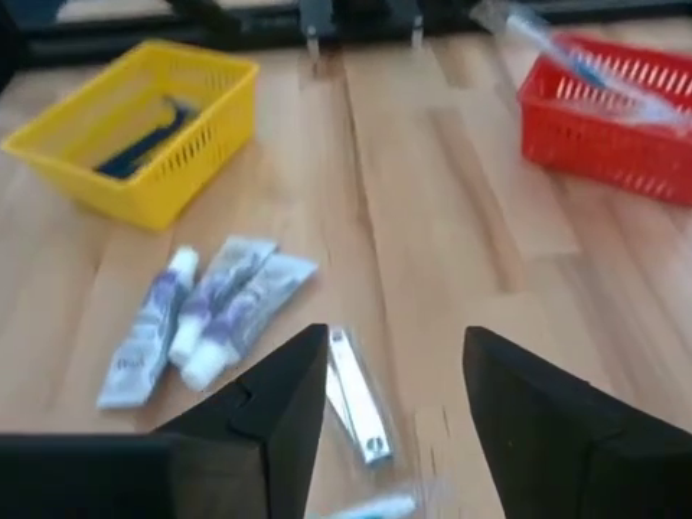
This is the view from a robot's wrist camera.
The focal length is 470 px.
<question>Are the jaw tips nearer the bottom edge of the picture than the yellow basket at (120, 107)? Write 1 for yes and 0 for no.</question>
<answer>1.</answer>
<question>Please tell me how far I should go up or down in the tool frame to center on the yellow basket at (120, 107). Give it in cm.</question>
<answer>4.1 cm up.</answer>
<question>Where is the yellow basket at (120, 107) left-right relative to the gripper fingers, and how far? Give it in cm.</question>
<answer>20.4 cm left.</answer>
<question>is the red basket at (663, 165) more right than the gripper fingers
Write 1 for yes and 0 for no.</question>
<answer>1</answer>
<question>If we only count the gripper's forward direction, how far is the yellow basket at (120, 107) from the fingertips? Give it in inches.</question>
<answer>About 11.7 in.</answer>
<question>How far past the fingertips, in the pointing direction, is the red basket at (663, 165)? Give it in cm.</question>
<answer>About 21.4 cm.</answer>
